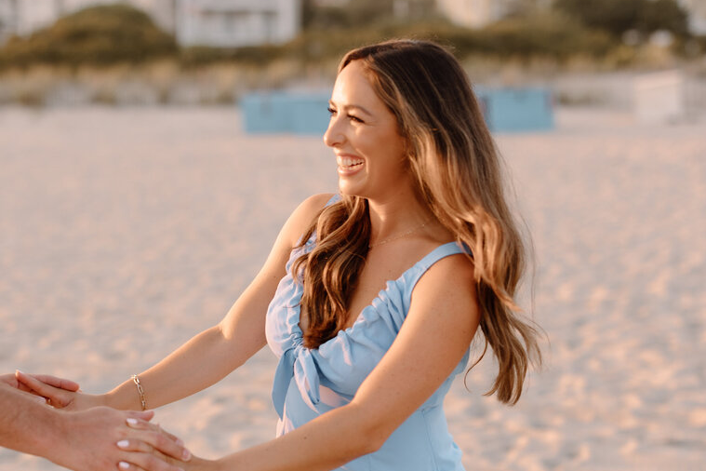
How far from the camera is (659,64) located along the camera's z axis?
30164mm

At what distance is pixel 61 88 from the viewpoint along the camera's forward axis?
24586 millimetres

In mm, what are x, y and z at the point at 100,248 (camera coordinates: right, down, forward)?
(-2226, 118, 9414)

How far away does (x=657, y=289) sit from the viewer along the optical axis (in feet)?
25.1

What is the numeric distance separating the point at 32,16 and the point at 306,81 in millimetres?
44870

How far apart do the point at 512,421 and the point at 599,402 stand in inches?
19.2

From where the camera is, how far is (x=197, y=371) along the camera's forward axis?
8.33 ft

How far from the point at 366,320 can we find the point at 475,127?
0.44 m

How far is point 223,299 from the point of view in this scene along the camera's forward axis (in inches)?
294

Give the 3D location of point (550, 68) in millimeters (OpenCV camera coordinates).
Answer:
(5098, -4321, 28370)

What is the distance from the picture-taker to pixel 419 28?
32.8m

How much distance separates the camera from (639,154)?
16317mm

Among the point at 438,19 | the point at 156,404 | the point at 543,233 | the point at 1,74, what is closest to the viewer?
the point at 156,404

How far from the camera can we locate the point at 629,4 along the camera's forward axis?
196 ft

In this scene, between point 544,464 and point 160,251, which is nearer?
point 544,464

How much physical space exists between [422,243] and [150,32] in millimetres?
32151

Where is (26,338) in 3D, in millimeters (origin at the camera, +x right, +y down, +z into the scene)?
(-1974, 621, 6406)

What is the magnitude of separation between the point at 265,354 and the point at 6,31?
60.3 m

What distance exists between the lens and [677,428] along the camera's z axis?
192 inches

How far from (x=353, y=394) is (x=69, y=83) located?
24.0m

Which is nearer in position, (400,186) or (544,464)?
(400,186)

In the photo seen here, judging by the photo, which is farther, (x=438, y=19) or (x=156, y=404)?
(x=438, y=19)

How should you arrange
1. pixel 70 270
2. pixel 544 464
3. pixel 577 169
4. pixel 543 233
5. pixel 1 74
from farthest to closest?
pixel 1 74, pixel 577 169, pixel 543 233, pixel 70 270, pixel 544 464
